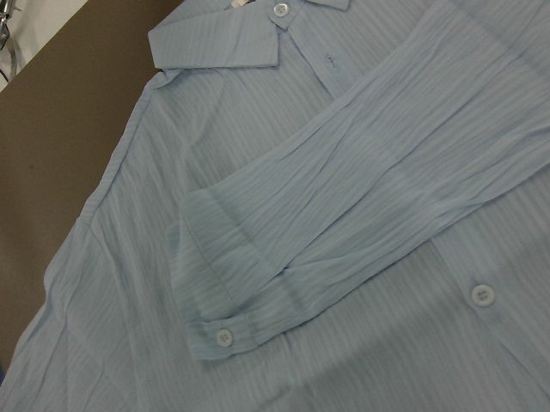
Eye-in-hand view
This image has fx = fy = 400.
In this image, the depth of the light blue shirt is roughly 27.8 cm.
